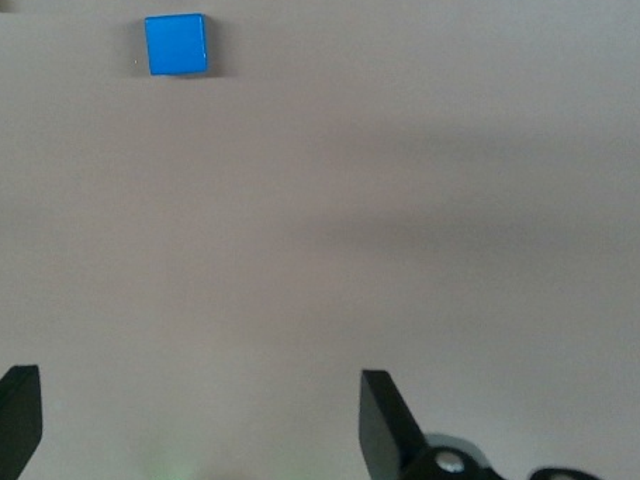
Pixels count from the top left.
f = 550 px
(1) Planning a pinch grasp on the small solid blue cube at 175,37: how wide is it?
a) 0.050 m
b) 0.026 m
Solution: a)
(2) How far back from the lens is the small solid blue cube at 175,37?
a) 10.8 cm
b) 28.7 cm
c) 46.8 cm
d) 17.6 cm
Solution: c)
